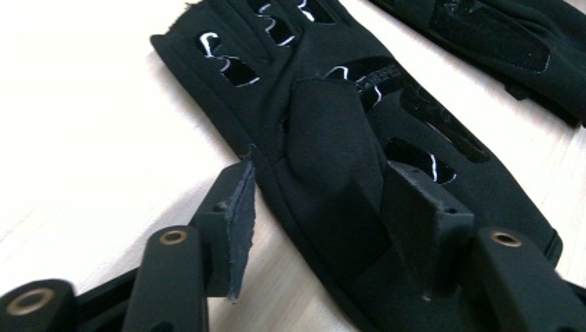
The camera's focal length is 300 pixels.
From this vantage point, how far off is the spot at pixel (0, 101) (millimetres)? Format: JSON -> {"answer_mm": 112}
At what distance from the camera does the spot at pixel (411, 145) appear (millimetres)? Format: JSON -> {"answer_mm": 129}
Can you tell how far the spot at pixel (477, 208) is from the camera (millimetres)? Format: JSON -> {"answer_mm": 121}
So how far is the spot at pixel (260, 300) from the spot at pixel (259, 273) (millimetres)? Format: JSON -> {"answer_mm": 10}
Find the distance between the spot at pixel (260, 300) and the camera. Answer in millimetres. Format: JSON -> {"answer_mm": 109}
Distance of the spot at pixel (245, 51) from camera < 60 millimetres? Format: JSON -> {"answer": false}
What is the distance between the spot at pixel (411, 145) and the spot at pixel (0, 101), measured point to point (millimetres)? Format: JSON -> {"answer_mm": 162}
